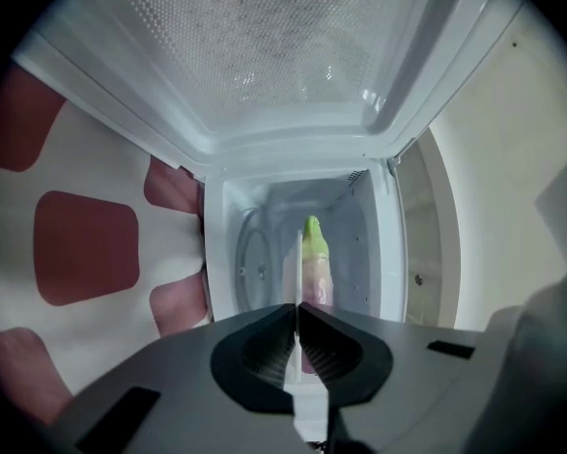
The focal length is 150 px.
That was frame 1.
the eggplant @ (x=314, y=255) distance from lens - 128 mm
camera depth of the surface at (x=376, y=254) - 147 mm
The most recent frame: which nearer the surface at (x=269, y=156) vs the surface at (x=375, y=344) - the surface at (x=375, y=344)
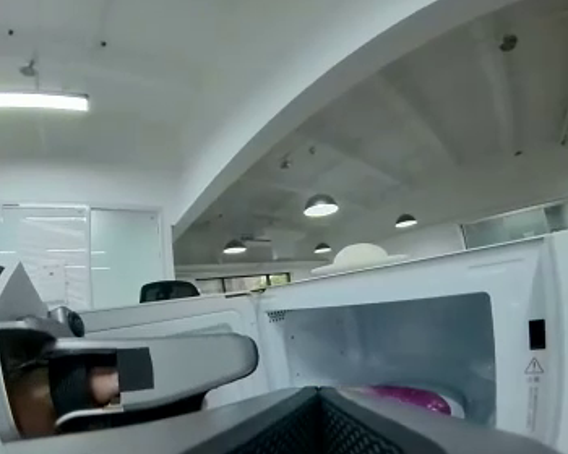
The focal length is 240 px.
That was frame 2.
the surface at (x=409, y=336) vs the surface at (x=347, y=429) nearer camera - the surface at (x=347, y=429)
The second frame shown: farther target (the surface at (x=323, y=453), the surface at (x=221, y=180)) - the surface at (x=221, y=180)
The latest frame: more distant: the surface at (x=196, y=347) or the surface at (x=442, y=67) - the surface at (x=442, y=67)
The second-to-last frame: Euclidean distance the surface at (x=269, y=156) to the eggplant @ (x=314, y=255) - 105 mm
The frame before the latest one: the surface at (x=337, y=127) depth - 105 mm
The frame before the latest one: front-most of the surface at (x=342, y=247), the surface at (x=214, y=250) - the surface at (x=214, y=250)
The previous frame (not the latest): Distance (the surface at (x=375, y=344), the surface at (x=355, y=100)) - 147 mm
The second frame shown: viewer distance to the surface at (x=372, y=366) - 437 mm
